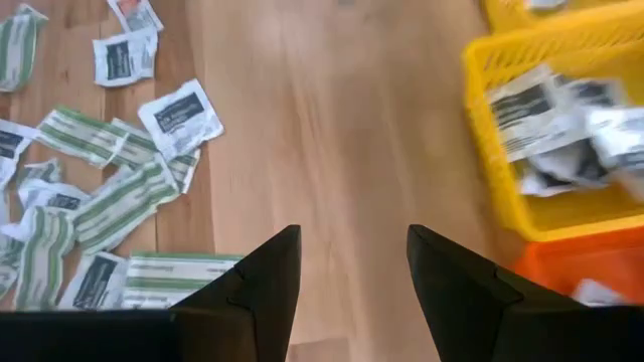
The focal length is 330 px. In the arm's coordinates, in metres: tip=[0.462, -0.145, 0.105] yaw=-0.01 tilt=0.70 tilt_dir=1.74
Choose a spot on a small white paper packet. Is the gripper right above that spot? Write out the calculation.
Small white paper packet: pixel (179, 119)
Spot straight below the gripper: (369, 263)
Error right in the picture ~ -0.144 m
Error up in the picture ~ 0.111 m
Picture right, in the arm's axes = (cos(yaw), sin(yaw)) = (cos(-0.01), sin(-0.01)) = (1.000, -0.010)
Picture up, in the arm's axes = (-sin(yaw), cos(yaw)) = (0.010, 1.000)
Move = error right * picture right + error up * picture up = -0.144 * (1.000, -0.010) + 0.111 * (0.010, 1.000) = (-0.143, 0.112) m
Goal = tip + move = (0.462, -0.145) + (-0.143, 0.112) = (0.319, -0.033) m
Distance to move = sqrt((-0.143)**2 + 0.112**2) = 0.182 m
Lined up (within 0.02 m)? 0.182 >= 0.02, so no
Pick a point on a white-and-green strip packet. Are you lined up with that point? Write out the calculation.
White-and-green strip packet: pixel (166, 276)
Spot straight below the gripper: (369, 263)
Error right in the picture ~ -0.139 m
Error up in the picture ~ -0.007 m
Picture right, in the arm's axes = (cos(yaw), sin(yaw)) = (cos(-0.01), sin(-0.01)) = (1.000, -0.010)
Picture up, in the arm's axes = (-sin(yaw), cos(yaw)) = (0.010, 1.000)
Move = error right * picture right + error up * picture up = -0.139 * (1.000, -0.010) + (-0.007) * (0.010, 1.000) = (-0.139, -0.006) m
Goal = tip + move = (0.462, -0.145) + (-0.139, -0.006) = (0.323, -0.151) m
Distance to move = sqrt((-0.139)**2 + (-0.006)**2) = 0.139 m
Lined up (within 0.02 m)? 0.139 >= 0.02, so no
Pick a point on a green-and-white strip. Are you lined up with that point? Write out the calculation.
Green-and-white strip: pixel (76, 135)
Spot straight below the gripper: (369, 263)
Error right in the picture ~ -0.234 m
Error up in the picture ~ 0.103 m
Picture right, in the arm's axes = (cos(yaw), sin(yaw)) = (cos(-0.01), sin(-0.01)) = (1.000, -0.010)
Picture up, in the arm's axes = (-sin(yaw), cos(yaw)) = (0.010, 1.000)
Move = error right * picture right + error up * picture up = -0.234 * (1.000, -0.010) + 0.103 * (0.010, 1.000) = (-0.233, 0.105) m
Goal = tip + move = (0.462, -0.145) + (-0.233, 0.105) = (0.229, -0.040) m
Distance to move = sqrt((-0.233)**2 + 0.105**2) = 0.256 m
Lined up (within 0.02 m)? 0.256 >= 0.02, so no
